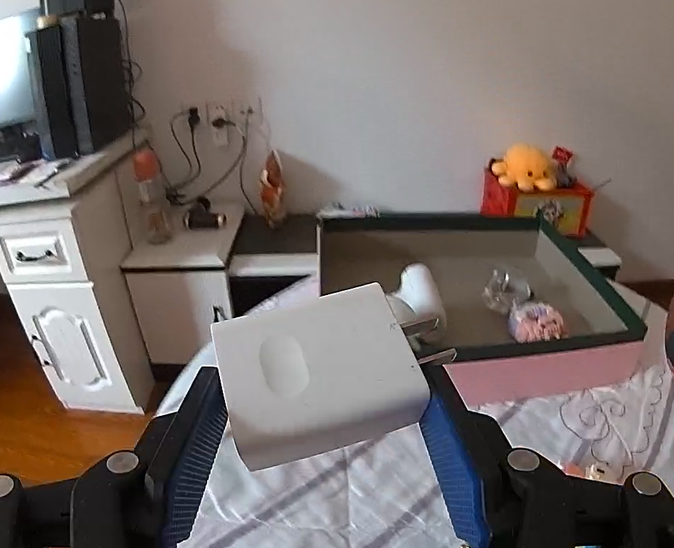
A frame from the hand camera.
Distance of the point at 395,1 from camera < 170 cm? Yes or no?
yes
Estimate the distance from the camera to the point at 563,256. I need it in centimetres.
44.8
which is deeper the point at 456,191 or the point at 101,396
point at 456,191
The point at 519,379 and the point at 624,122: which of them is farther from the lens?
point at 624,122
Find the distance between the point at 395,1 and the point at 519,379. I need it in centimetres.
118.2
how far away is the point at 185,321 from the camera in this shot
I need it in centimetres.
116.9
